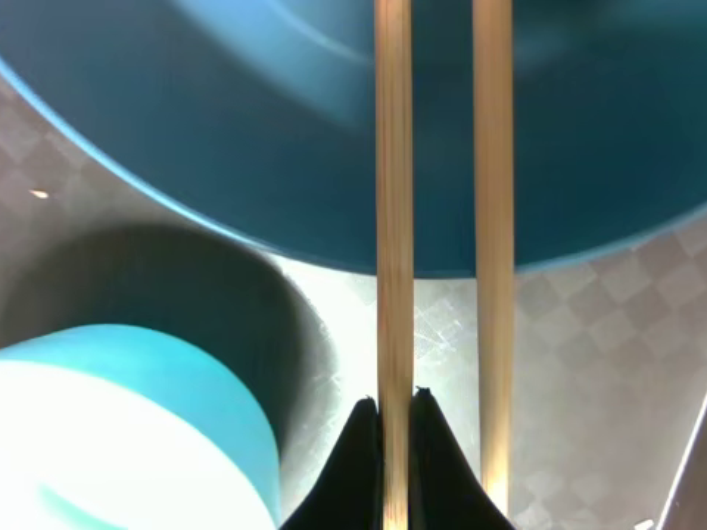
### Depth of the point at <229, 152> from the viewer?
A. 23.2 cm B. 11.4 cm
B

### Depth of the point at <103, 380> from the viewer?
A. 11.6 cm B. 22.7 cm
A

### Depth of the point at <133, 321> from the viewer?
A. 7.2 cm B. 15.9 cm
B

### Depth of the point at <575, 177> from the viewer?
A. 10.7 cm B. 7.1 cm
A

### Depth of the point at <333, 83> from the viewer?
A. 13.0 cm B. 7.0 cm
A

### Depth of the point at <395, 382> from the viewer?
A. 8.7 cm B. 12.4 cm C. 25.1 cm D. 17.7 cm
A

